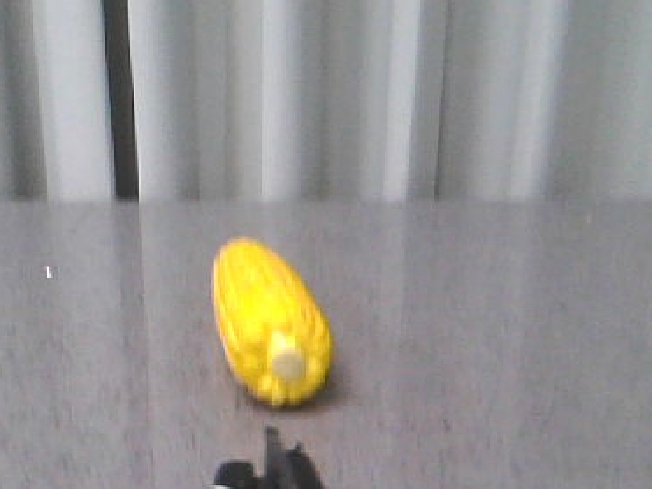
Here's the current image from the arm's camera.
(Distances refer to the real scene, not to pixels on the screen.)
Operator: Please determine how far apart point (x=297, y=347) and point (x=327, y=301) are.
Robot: Best guess: 15.4 cm.
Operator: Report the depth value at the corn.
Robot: About 39.2 cm from the camera.
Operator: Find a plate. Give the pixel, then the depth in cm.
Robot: I can't answer that: there isn't a plate in the photo.
